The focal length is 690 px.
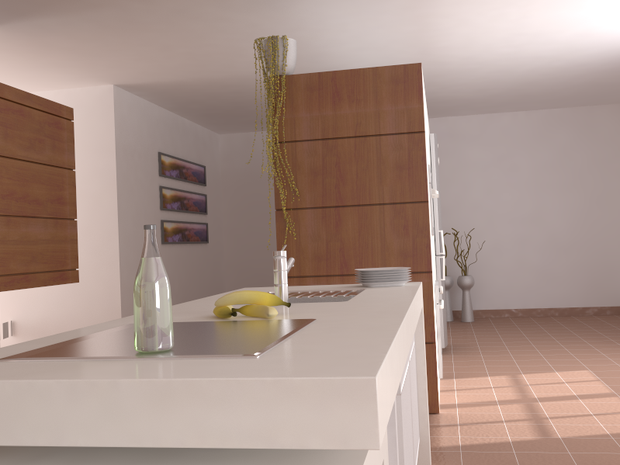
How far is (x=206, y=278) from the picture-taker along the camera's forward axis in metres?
8.32

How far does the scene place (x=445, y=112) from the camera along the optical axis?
820cm

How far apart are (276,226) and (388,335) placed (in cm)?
276

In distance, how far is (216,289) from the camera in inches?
342

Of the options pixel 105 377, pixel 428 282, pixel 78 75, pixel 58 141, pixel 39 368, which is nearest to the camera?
pixel 105 377

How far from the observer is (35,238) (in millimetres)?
4231

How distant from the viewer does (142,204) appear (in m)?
6.64

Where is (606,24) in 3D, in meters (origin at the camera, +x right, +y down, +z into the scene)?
(2.17, -1.52, 5.01)

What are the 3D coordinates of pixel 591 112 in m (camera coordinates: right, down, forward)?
(3.37, -1.43, 8.21)

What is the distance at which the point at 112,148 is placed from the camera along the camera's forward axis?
6.14 m

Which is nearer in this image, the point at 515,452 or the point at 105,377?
the point at 105,377

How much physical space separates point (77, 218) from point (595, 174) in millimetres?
5878

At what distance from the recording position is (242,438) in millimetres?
984

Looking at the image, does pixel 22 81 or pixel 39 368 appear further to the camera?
pixel 22 81

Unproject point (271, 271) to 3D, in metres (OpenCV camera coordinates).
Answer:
(-0.50, 0.50, 8.94)

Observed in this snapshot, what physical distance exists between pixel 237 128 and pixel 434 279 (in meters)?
4.79

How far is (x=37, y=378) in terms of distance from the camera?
3.47 feet

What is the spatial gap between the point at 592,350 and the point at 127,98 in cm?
469

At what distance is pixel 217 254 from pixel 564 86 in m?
4.54

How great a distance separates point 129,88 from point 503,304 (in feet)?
16.5

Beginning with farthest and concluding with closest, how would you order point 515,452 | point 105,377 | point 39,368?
point 515,452
point 39,368
point 105,377

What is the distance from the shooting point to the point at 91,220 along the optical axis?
20.2ft
